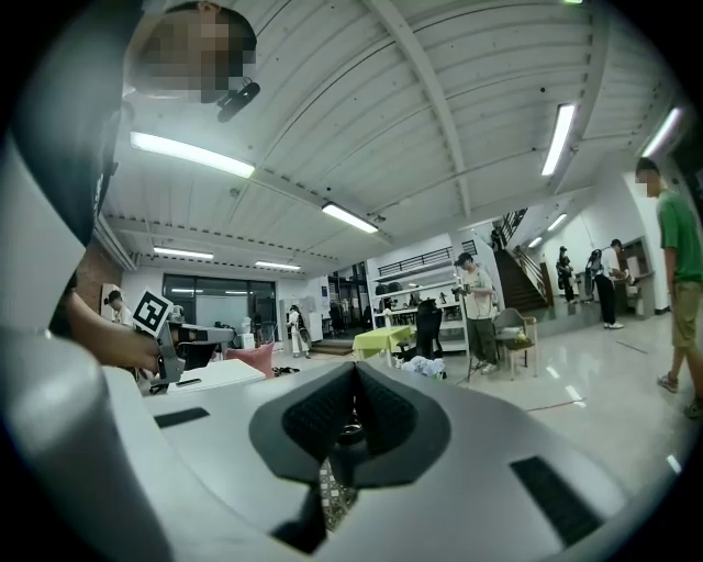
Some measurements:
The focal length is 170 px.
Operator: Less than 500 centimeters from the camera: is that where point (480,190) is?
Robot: Yep
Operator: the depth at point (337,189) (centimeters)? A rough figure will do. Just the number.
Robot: 220
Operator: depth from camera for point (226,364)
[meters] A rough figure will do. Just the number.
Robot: 1.15
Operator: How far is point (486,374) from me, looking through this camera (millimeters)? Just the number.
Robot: 1686
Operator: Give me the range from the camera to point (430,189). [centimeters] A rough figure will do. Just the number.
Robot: 220
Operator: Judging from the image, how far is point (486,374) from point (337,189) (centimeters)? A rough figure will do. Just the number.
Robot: 328
